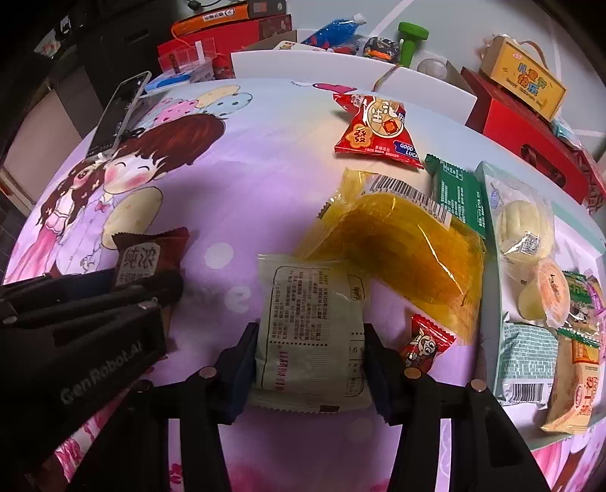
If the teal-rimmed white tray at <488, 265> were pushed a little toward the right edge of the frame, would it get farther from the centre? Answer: Yes.
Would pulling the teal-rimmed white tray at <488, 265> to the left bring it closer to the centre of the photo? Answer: Yes.
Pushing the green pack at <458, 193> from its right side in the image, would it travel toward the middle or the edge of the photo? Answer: The middle.
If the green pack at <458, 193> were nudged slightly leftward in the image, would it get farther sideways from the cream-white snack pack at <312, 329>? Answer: No.
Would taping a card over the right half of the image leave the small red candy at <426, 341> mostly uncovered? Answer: No.
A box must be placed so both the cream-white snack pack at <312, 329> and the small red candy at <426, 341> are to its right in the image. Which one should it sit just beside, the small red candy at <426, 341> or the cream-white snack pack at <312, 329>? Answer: The cream-white snack pack.
